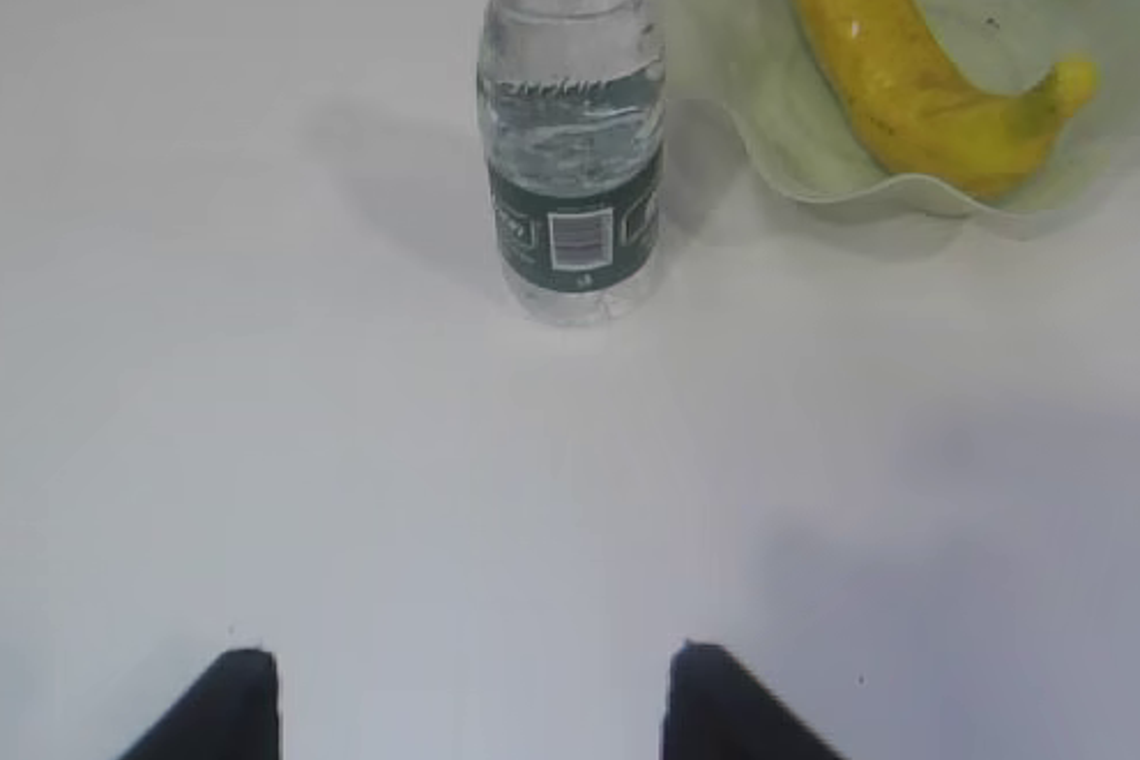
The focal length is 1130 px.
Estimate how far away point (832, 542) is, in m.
0.368
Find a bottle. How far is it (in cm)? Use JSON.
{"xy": [576, 123], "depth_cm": 33.3}
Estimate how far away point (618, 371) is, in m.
0.410
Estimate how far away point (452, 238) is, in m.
0.449
